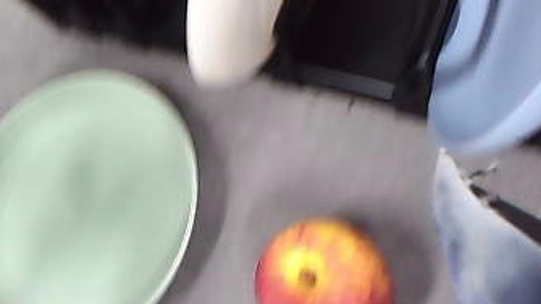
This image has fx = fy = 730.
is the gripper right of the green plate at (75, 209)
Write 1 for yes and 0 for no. 1
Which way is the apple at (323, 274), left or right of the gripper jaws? right
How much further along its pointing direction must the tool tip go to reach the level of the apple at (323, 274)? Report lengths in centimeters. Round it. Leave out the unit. 20
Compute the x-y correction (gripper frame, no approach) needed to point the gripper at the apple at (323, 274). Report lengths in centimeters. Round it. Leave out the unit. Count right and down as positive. (7, 18)
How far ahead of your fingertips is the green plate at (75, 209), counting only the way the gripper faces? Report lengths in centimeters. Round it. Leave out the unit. 34
